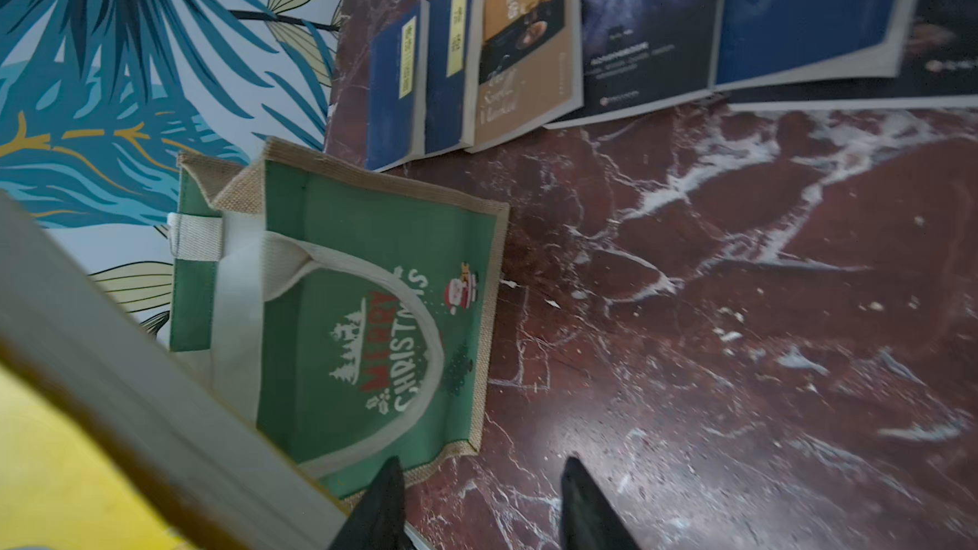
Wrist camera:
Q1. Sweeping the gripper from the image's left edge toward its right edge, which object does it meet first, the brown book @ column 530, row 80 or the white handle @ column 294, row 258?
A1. the white handle

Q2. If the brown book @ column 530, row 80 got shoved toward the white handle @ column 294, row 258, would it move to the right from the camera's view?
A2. no

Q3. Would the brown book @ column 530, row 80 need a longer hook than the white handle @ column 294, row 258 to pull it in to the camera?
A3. yes

